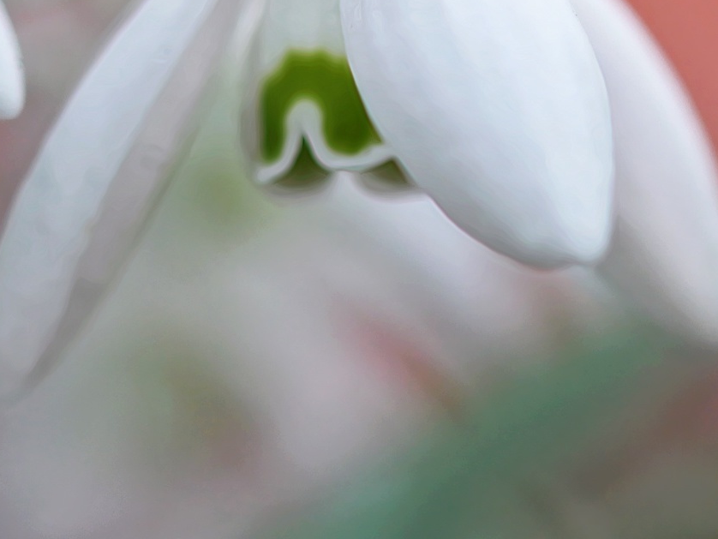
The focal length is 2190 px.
From where this photo was taken, how far away is the white petal at column 114, row 155?
[A] 13.7 centimeters [B] 2.5 centimeters [C] 4.5 centimeters [D] 7.8 centimeters
D
How far from the camera would you say the surface at column 691, row 199 is?
[A] 8.3 centimeters [B] 14.2 centimeters [C] 24.1 centimeters
A
From where this photo was taken, how far away is the snowdrop flower at column 381, row 57?
[A] 12.9 centimeters [B] 7.3 centimeters [C] 4.2 centimeters
B
